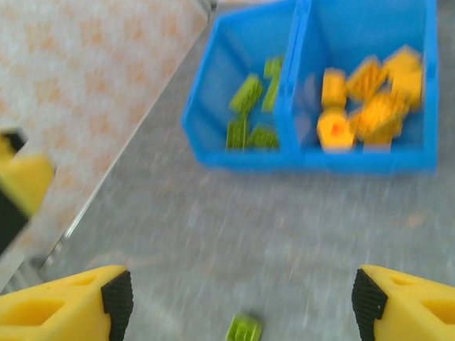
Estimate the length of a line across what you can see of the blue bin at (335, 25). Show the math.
Real size ≈ 30.3 cm
Edges: (197, 75), (438, 75)
Size in pixels = 438 - 197 = 241 px
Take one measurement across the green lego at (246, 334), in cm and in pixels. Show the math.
Real size ≈ 3.7 cm
Edges: (230, 328), (259, 339)
Size in pixels = sqrt((259 - 230)^2 + (339 - 328)^2) = 31 px
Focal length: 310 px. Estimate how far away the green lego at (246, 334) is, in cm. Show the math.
Depth = focal length * real size / size in pixels = 310 * 3.7 / 31 = 37.0 cm
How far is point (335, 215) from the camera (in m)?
0.384
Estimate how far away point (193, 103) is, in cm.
43.8
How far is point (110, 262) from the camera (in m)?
0.529
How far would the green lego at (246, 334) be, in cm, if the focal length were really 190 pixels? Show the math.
Depth = focal length * real size / size in pixels = 190 * 3.7 / 31 = 22.7 cm
